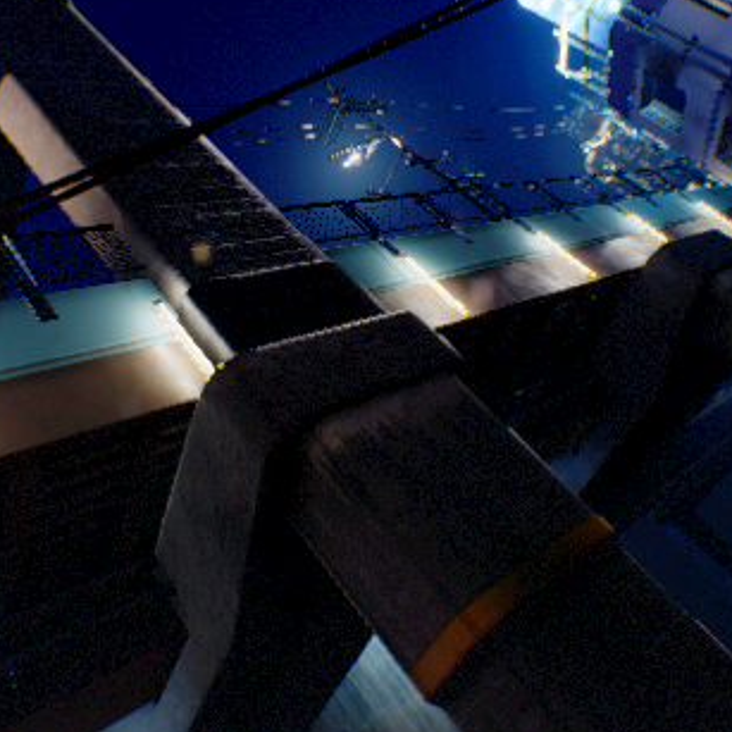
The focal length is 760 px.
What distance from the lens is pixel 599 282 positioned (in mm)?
18810

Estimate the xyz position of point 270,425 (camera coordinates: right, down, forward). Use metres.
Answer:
(-1.22, 0.67, 9.69)

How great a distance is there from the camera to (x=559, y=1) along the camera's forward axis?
86.3 ft

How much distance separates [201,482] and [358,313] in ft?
11.6

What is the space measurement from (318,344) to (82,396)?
3.30m

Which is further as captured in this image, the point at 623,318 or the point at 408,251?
the point at 623,318

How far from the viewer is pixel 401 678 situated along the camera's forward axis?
19.2 metres

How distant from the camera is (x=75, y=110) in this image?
535 inches

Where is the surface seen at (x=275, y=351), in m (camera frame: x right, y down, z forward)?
(-1.27, -0.28, 10.52)

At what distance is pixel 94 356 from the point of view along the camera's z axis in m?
10.3

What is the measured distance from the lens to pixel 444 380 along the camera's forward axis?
11710mm

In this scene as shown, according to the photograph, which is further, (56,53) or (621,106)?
(621,106)

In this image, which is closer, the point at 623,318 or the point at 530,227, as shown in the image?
the point at 530,227

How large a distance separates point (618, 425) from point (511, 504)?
1229cm

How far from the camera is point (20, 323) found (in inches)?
399

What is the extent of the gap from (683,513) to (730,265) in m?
49.1

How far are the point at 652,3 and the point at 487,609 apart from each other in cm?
2105

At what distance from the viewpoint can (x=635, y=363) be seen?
2073 centimetres

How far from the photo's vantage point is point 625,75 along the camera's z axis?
25.0 meters

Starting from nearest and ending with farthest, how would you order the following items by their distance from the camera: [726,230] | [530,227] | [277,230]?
[277,230] → [530,227] → [726,230]

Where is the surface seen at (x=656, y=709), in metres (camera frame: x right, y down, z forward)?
(3.06, 3.55, 8.89)

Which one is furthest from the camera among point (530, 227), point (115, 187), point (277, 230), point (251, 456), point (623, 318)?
point (623, 318)

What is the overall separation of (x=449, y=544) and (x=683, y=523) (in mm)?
61206
